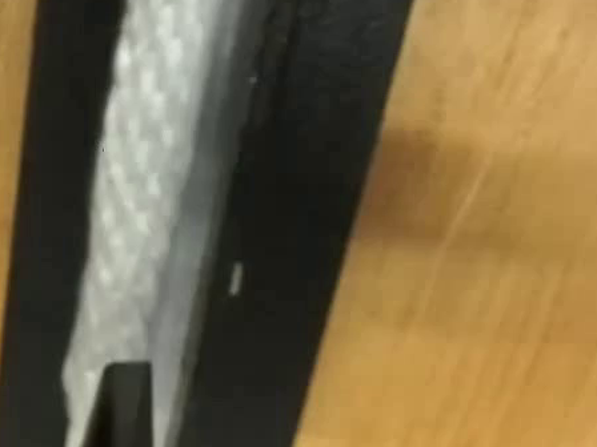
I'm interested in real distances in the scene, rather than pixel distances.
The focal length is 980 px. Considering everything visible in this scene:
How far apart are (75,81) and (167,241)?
0.035 meters

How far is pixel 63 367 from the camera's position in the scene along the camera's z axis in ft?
0.658

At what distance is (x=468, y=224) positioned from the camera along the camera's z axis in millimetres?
268

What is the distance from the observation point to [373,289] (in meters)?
0.271

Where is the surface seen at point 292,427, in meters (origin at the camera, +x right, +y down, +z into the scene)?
(-0.001, 0.046, 0.216)

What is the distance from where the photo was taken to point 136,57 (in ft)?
0.581

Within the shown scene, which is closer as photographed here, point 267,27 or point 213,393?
point 267,27

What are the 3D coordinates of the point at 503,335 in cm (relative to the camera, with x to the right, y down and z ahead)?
(5.8, 3.3, 28.3)

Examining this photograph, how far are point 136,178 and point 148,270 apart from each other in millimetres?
19

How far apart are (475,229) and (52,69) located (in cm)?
13.3

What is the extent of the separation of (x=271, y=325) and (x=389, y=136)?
0.237ft

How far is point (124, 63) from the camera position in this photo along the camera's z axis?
17.8 cm

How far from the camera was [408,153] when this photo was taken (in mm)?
257

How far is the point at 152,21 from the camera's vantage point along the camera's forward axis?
175 mm

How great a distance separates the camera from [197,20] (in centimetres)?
17.6

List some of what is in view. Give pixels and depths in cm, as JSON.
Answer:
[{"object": "black strip", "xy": [308, 172], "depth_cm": 19.3}]

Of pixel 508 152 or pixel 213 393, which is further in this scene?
pixel 508 152

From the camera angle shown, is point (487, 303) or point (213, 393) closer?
point (213, 393)
